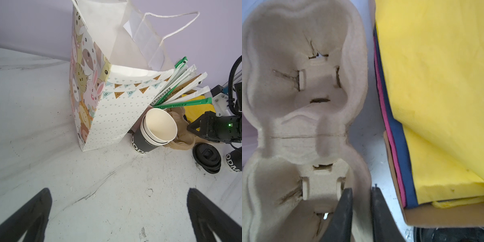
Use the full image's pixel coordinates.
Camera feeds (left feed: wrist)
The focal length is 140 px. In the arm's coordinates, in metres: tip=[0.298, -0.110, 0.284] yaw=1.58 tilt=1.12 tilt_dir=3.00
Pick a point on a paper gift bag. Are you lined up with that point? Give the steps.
Paper gift bag: at (115, 117)
Where the gripper would land, going straight down: (82, 216)
Gap right in the image: about 0.024 m
Gap up in the image: about 0.146 m
Image right, in the arm's axes = (cos(yaw), sin(yaw)) = (cos(1.58), sin(1.58)) = (-0.009, 1.000)
Image up, in the arm's axes = (-sin(yaw), cos(yaw)) = (-1.000, -0.009)
Move = gap right * image right + gap up * image up = 0.024 * (-0.009, 1.000) + 0.146 * (-1.000, -0.009) = (-0.146, 0.023) m
New position = tip + move = (0.298, -0.110) + (-0.146, 0.023) = (0.152, -0.087) m
Distance to move = sqrt((-0.146)^2 + 0.023^2) = 0.148 m
Lined up (within 0.02 m)? 0.148 >= 0.02, so no
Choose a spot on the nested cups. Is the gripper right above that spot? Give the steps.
Nested cups: at (158, 129)
Where the gripper would land, going straight down: (82, 216)
Gap right in the image: about 0.174 m
Gap up in the image: about 0.190 m
Image right, in the arm's axes = (cos(yaw), sin(yaw)) = (cos(1.58), sin(1.58)) = (-0.009, 1.000)
Image up, in the arm's axes = (-sin(yaw), cos(yaw)) = (-1.000, -0.009)
Move = gap right * image right + gap up * image up = 0.174 * (-0.009, 1.000) + 0.190 * (-1.000, -0.009) = (-0.192, 0.172) m
New position = tip + move = (0.298, -0.110) + (-0.192, 0.172) = (0.106, 0.062) m
Distance to move = sqrt((-0.192)^2 + 0.172^2) = 0.258 m
Lined up (within 0.02 m)? 0.258 >= 0.02, so no
